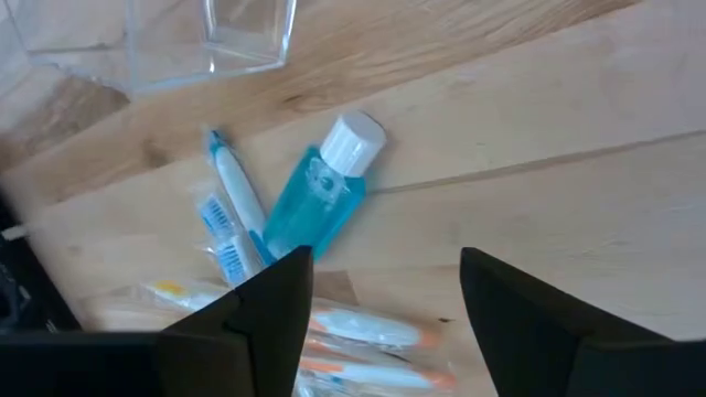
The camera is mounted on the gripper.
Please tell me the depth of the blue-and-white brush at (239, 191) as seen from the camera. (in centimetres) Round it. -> 21cm
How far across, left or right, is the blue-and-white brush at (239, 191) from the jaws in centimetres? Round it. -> 8cm left
